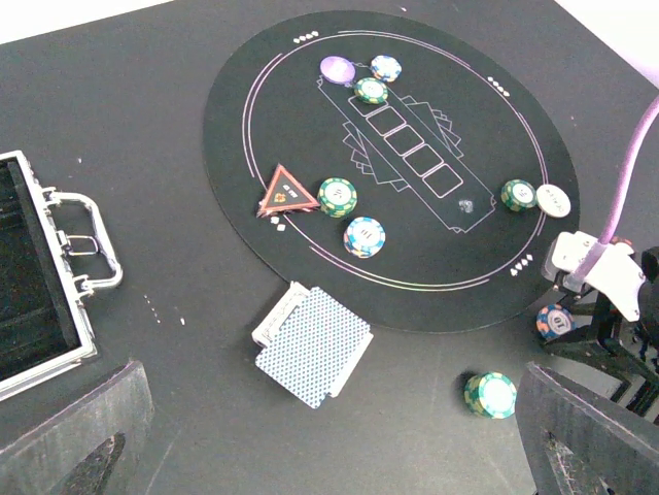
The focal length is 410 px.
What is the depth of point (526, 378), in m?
0.086
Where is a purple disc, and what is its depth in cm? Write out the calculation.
Location: (337, 69)
Edge pixels: (321, 70), (354, 70)
Apparent size = 354 - 321 = 33 px
True size ≈ 4.5 cm
Distance = focal length · true size / apparent size = 410 · 4.5 / 33 = 55.9 cm
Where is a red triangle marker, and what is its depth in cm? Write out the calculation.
Location: (286, 196)
Edge pixels: (268, 216), (300, 184)
Apparent size = √((300 - 268)² + (216 - 184)²) = 45 px
True size ≈ 5.0 cm
Distance = focal length · true size / apparent size = 410 · 5.0 / 45 = 45.6 cm
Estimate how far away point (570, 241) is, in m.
0.350
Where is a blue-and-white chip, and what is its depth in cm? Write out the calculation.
Location: (385, 67)
Edge pixels: (372, 61), (398, 74)
Apparent size = √((398 - 372)² + (74 - 61)²) = 29 px
True size ≈ 4.0 cm
Distance = focal length · true size / apparent size = 410 · 4.0 / 29 = 56.6 cm
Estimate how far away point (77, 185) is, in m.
0.401
